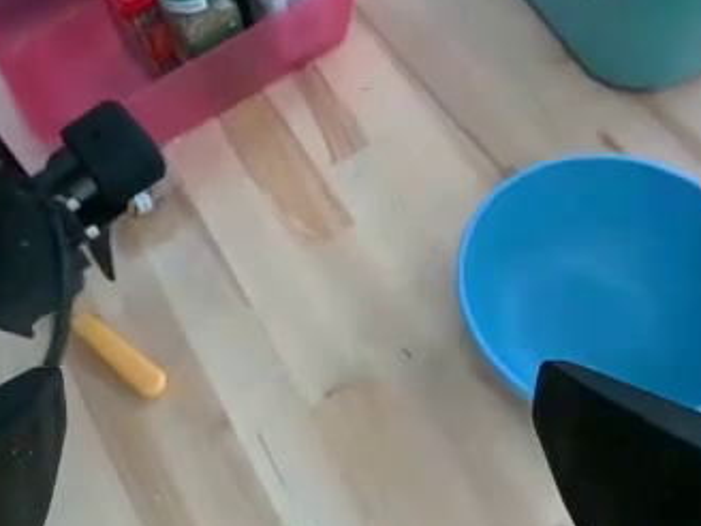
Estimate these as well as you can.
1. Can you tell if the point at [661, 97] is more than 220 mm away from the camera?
yes
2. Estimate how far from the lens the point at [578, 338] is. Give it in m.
It's roughly 0.422 m from the lens.
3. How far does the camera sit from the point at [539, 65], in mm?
The depth is 522 mm.
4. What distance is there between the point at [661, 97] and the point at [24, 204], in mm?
roughly 417 mm
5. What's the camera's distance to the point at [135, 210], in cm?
46.1 cm from the camera.
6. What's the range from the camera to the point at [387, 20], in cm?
Maybe 54.8 cm.
